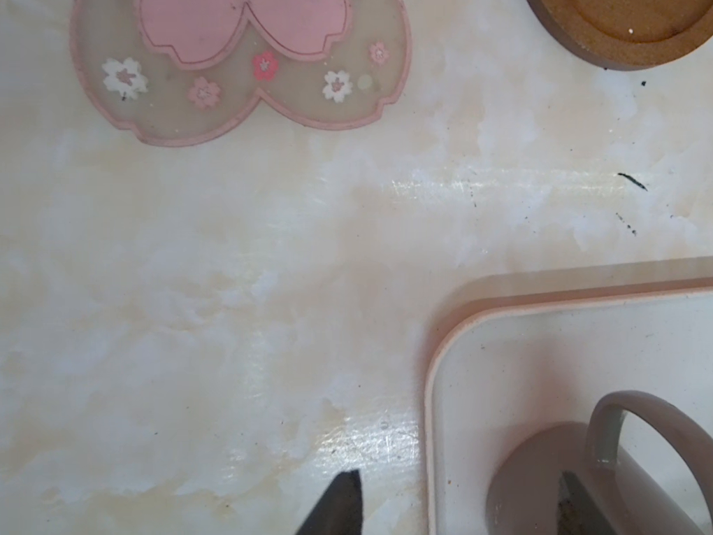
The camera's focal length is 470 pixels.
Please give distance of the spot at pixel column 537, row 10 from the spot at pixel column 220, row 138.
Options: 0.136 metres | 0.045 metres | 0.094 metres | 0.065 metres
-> 0.136 metres
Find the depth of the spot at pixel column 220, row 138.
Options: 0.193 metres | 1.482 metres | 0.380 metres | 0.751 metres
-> 0.193 metres
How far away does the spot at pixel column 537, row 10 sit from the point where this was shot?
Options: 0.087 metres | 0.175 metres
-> 0.175 metres
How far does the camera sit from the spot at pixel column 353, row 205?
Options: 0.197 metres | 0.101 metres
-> 0.197 metres
